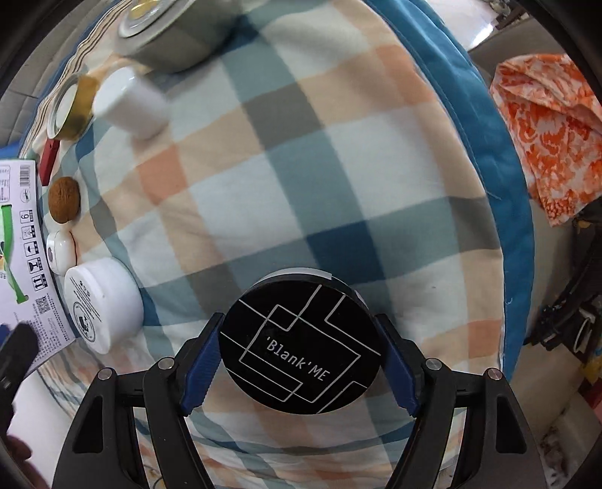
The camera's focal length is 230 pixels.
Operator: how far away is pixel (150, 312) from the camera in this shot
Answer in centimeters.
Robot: 15.5 cm
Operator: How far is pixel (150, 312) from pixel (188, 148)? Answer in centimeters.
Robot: 12.7 cm
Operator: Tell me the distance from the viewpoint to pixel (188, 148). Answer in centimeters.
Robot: 11.7 cm
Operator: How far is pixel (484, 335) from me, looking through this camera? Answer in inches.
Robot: 4.4 in
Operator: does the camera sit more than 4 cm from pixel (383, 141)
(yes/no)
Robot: yes
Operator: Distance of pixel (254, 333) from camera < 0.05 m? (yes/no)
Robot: no
